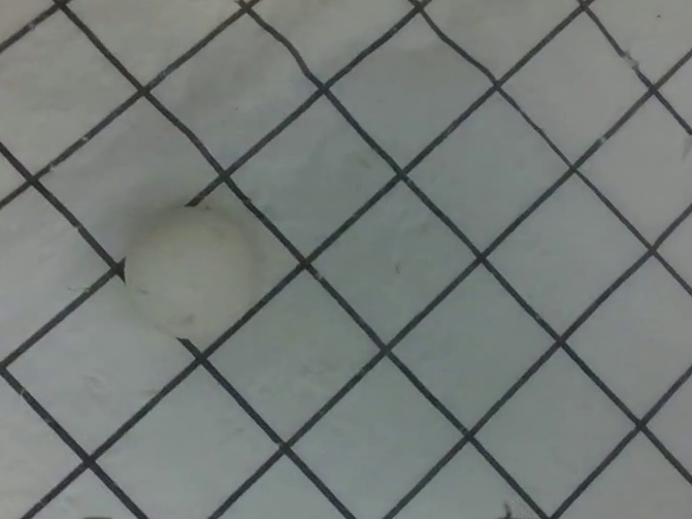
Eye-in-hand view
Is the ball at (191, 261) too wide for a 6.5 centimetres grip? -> nope
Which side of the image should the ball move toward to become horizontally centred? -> right
